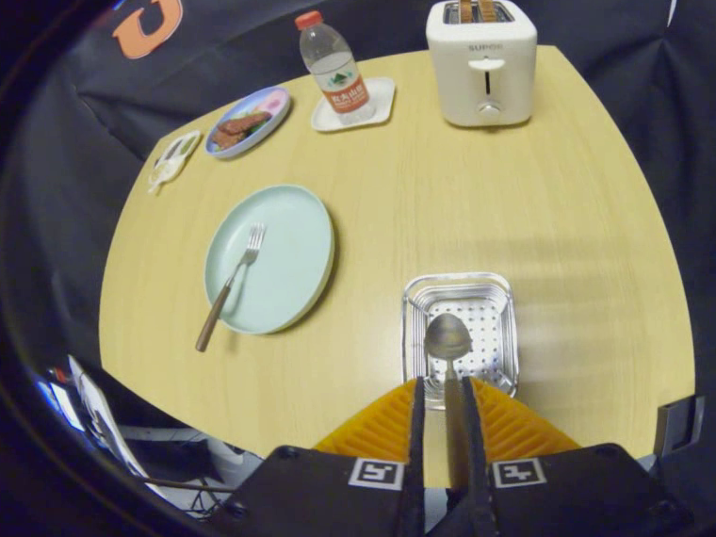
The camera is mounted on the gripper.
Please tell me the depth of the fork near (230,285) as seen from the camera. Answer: Its depth is about 36.9 cm.
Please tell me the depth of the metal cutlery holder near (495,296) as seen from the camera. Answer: Its depth is about 27.4 cm.
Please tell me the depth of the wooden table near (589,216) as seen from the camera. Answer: Its depth is about 26.3 cm.
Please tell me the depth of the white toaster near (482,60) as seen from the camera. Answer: Its depth is about 22.6 cm.
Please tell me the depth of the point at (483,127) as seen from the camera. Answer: Its depth is about 35.0 cm.
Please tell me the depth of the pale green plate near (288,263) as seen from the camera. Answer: Its depth is about 37.6 cm.
